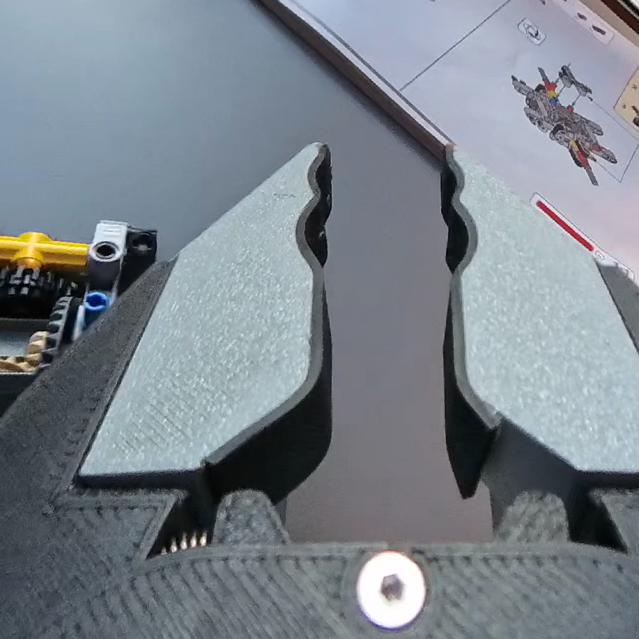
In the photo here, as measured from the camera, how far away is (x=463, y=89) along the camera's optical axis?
23.9 cm

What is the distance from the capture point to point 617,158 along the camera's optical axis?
0.853ft

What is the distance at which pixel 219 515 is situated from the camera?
2.59 inches

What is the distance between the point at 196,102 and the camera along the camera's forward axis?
196 millimetres

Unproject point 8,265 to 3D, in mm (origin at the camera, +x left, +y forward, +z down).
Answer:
(72, 143, -15)

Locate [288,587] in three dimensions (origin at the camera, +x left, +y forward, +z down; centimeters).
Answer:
(0.2, 5.7, 2.3)

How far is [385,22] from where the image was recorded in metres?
0.237

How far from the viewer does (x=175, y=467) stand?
7.0cm

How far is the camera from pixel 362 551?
58mm

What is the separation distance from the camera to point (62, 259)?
146 millimetres

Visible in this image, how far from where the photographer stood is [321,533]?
0.536ft
